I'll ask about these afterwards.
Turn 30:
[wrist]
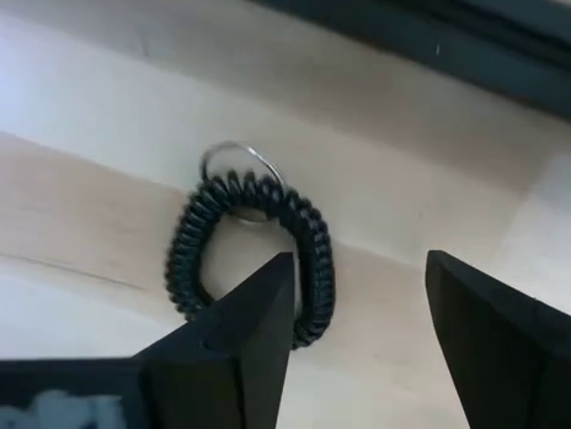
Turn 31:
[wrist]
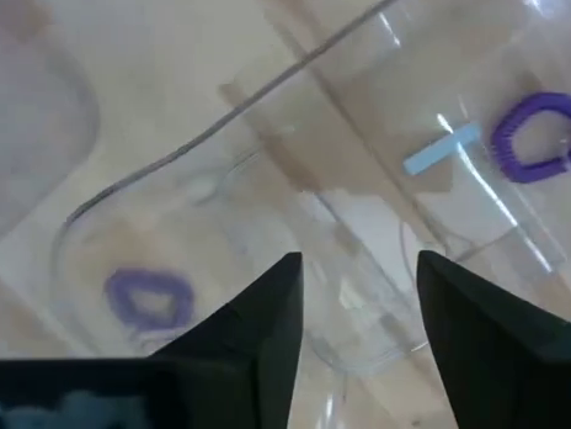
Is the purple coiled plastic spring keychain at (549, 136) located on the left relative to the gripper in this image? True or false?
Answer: false
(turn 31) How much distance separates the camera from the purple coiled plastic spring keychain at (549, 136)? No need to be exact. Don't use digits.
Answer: twenty-one centimetres
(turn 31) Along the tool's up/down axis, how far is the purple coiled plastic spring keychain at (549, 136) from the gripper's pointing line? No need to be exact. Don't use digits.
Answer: up: two centimetres
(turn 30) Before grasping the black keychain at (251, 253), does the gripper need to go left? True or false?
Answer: true
